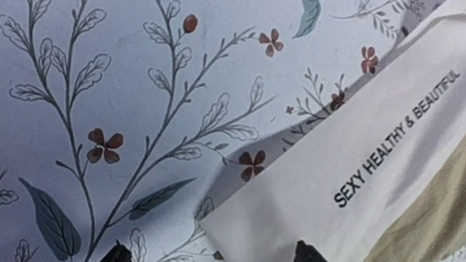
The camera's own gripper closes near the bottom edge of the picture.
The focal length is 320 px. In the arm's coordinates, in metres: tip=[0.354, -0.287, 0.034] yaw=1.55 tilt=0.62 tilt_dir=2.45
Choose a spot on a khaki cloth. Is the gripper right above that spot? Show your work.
Khaki cloth: at (432, 230)
Going straight down, the gripper lands at: (181, 228)
Offset right in the image ≈ 0.154 m
Offset up in the image ≈ -0.031 m
Image right, in the arm's axes = (cos(yaw), sin(yaw)) = (cos(1.55), sin(1.55)) = (0.021, 1.000)
Image up, in the arm's axes = (-sin(yaw), cos(yaw)) = (-1.000, 0.021)
Move = offset right × image right + offset up × image up = 0.154 × (0.021, 1.000) + (-0.031) × (-1.000, 0.021) = (0.034, 0.153) m
New position = tip + move = (0.354, -0.287) + (0.034, 0.153) = (0.388, -0.134) m
Distance to move = √(0.034² + 0.153²) = 0.157 m
Lined up (within 0.02 m)? 0.157 ≥ 0.02, so no
